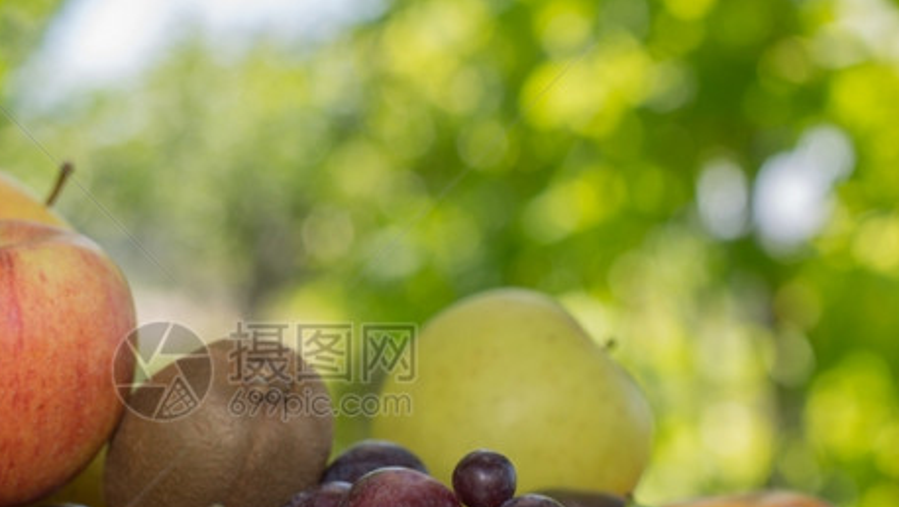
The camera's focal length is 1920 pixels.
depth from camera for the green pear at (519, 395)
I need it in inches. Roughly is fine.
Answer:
21 inches
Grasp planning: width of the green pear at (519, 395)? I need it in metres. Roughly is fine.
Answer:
0.07 metres
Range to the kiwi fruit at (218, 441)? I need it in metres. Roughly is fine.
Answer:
0.43 metres
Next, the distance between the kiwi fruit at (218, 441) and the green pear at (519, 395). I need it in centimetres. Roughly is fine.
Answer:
13 centimetres
